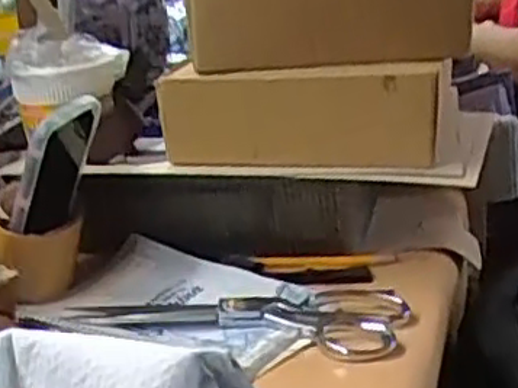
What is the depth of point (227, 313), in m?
0.633
